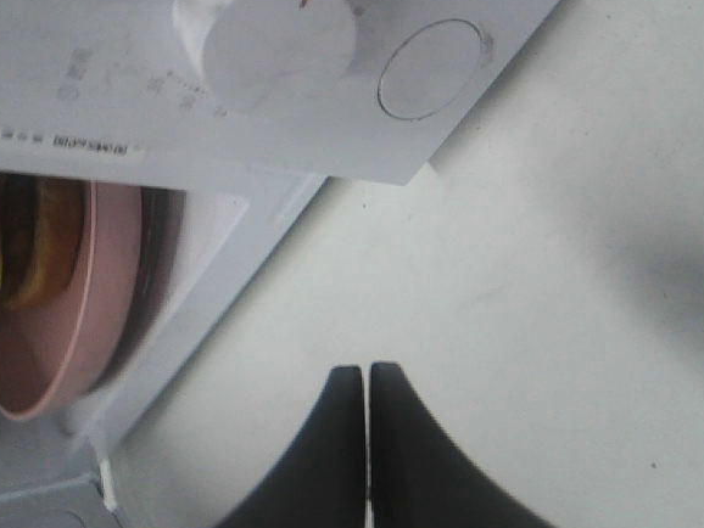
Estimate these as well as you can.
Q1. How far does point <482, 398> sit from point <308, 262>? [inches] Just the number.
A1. 4.2

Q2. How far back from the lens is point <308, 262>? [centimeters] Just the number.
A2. 28.1

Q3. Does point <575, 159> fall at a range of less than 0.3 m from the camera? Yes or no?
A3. yes

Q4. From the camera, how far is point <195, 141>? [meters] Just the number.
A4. 0.165

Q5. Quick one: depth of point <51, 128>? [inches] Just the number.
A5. 5.7

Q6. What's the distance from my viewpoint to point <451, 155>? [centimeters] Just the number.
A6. 23.0

